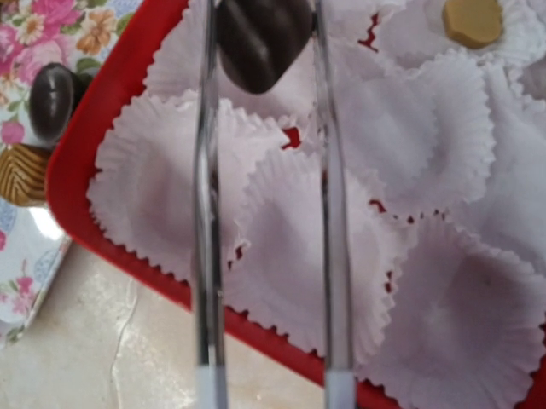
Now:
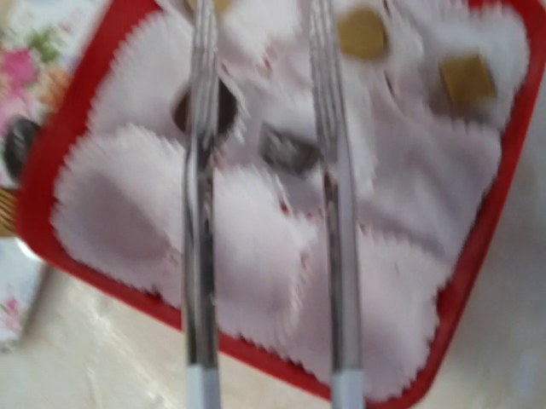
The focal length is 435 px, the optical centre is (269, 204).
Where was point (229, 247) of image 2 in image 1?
[295, 245]
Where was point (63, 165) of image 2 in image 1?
[111, 130]
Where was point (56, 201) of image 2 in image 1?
[98, 172]
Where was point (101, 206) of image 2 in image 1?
[146, 180]
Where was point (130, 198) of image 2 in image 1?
[182, 175]
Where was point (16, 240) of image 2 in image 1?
[36, 209]
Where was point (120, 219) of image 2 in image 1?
[167, 198]
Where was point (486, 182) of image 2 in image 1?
out of view
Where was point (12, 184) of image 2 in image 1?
[36, 141]
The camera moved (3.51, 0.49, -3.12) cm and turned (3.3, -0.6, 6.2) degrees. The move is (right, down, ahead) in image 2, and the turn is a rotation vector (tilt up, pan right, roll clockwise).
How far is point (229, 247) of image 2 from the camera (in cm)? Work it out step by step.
Same point in image 1: (295, 245)
Lens distortion: small
Corrected for the turn = (295, 245) rotated by (-3.3, 0.6, -6.2) degrees = (305, 267)
Shift in x = 305 − 229 = 76 px
Pixels from centre = 305 − 269 = 36 px
Depth = (focal length × move right − pixels from centre × move ahead) / shift = (435 × 3.51 − 36 × (-3.12)) / 76 = (1526.85 − (-112.32)) / 76 = 1639.17 / 76 = 21.6 cm
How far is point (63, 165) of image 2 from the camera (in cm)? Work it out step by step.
Same point in image 1: (111, 130)
Lens distortion: too large to triangulate
Estimated depth ≈ 19.6 cm
